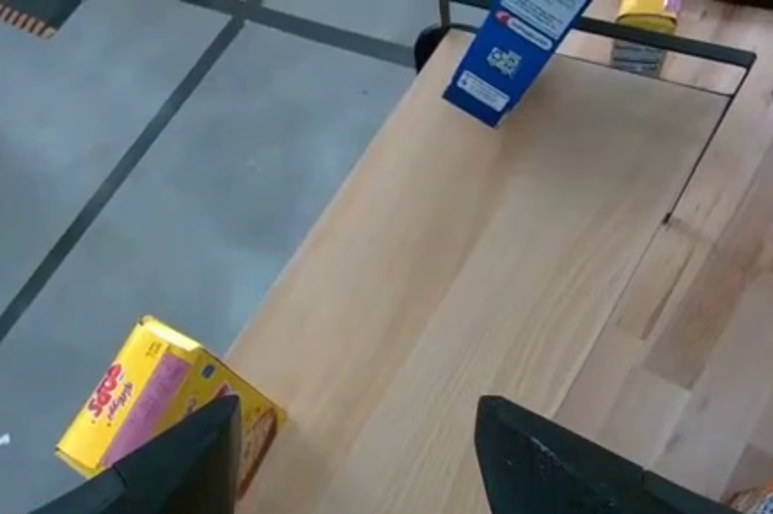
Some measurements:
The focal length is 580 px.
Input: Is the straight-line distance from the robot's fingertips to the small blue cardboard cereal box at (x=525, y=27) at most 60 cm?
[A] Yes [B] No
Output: A
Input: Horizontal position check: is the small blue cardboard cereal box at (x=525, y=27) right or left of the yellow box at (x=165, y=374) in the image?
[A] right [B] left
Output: A
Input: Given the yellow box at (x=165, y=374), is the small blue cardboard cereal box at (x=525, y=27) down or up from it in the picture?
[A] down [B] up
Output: B
